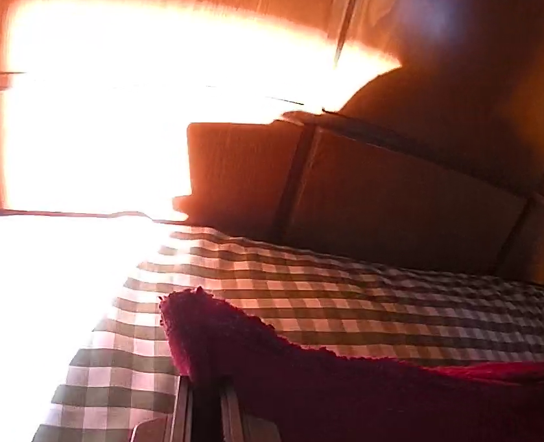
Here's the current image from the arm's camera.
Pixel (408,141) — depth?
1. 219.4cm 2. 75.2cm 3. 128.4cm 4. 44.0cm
4
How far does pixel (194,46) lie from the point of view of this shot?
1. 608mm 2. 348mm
2
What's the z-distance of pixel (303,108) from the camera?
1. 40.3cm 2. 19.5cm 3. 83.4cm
1
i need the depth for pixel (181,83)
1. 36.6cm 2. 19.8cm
1
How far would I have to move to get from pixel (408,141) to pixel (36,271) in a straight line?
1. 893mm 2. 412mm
2
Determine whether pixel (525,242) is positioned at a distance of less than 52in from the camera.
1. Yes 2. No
1
